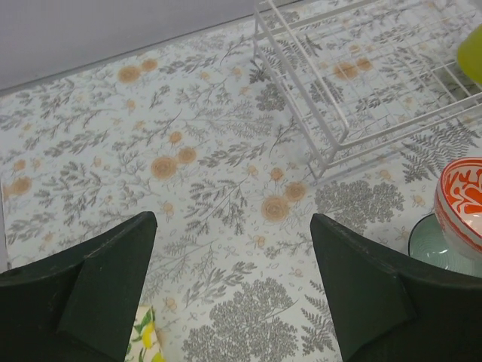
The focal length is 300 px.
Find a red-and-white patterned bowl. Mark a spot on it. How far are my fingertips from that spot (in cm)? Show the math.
Where the fingertips would meet: pixel (232, 219), depth ≈ 14.9 cm
Red-and-white patterned bowl: pixel (464, 207), depth ≈ 29.2 cm
Forward = object depth - fingertip depth = 29.2 - 14.9 = 14.3 cm
Right of the fingertips ≈ 23.1 cm
Down from the fingertips ≈ 0.5 cm
Total distance = sqrt(forward^2 + right^2 + down^2) = sqrt(14.3^2 + 23.1^2 + 0.5^2) = 27.2 cm
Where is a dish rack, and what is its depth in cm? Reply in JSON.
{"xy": [367, 75], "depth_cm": 51.9}
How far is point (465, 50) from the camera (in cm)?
46.1
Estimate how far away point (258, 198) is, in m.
0.44
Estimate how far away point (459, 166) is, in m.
0.29
